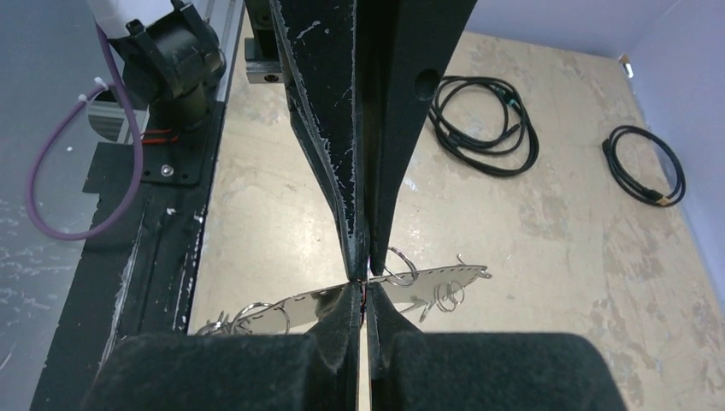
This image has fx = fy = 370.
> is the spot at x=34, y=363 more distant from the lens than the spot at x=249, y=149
No.
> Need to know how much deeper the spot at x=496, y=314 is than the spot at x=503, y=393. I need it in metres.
0.418
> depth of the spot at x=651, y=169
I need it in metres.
0.618
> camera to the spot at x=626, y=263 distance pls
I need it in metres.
0.524
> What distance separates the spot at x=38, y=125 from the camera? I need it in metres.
0.422
